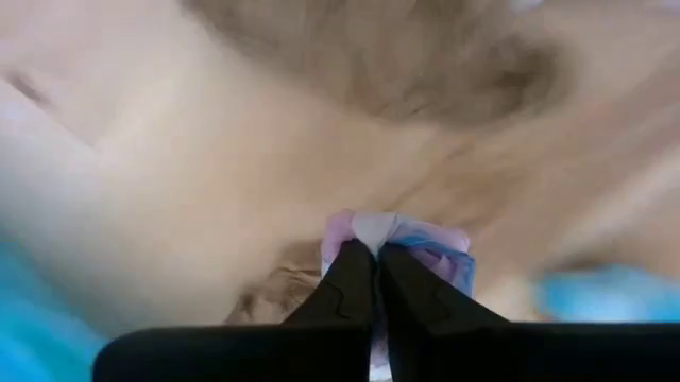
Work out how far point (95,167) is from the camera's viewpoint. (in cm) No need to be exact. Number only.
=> 14
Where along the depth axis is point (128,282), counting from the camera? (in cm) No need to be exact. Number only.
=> 15
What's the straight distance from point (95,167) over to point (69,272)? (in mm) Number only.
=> 52
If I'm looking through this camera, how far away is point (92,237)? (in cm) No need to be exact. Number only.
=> 15
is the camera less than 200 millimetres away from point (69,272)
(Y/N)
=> Y.
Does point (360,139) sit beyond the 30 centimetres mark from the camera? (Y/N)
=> N.
